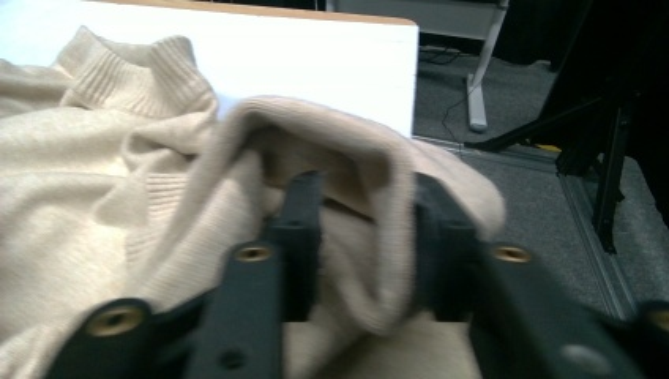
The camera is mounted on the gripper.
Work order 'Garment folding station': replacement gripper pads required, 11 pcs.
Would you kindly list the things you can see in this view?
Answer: I can see a beige knitted garment, a white tabletop, dark gripper fingers, a grey carpeted floor, a light-coloured furniture leg and some black stand-like legs.
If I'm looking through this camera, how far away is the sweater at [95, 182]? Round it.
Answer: around 8 inches
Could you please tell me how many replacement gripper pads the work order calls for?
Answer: 11 pcs
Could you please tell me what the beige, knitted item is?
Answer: It appears to be a beige knitted sweater.
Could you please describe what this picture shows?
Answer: A dark two-fingered gripper is at a beige knitted garment on a white table, with part of the fabric bunched up between its fingers and a grey carpet beyond.
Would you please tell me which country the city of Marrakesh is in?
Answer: Marrakesh is in Morocco.
